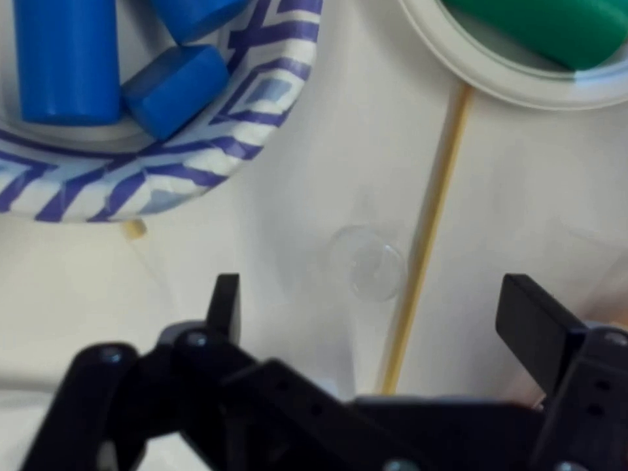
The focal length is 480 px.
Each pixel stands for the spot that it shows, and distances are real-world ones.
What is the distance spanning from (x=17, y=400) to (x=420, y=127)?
0.202 metres

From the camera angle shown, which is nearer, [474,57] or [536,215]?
[474,57]

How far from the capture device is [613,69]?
0.198m

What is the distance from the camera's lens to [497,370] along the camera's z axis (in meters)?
0.229

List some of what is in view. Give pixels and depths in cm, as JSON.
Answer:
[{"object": "wooden stick", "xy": [428, 236], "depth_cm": 21.2}]

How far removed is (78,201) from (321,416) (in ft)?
0.292

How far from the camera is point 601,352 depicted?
0.114 m

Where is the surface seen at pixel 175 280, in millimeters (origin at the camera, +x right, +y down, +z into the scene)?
(-58, 19, 198)

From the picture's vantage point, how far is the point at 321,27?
190mm

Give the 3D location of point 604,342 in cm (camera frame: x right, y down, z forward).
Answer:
(6.8, 2.5, 11.9)

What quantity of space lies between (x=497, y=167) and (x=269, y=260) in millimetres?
105

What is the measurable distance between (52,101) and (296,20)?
0.077 meters

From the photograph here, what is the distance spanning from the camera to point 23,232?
0.605ft

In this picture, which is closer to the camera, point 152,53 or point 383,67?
point 152,53

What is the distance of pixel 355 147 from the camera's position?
201 millimetres

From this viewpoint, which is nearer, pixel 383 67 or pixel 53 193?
pixel 53 193

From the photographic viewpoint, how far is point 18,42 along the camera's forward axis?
133mm

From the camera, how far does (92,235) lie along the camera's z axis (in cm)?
18.9
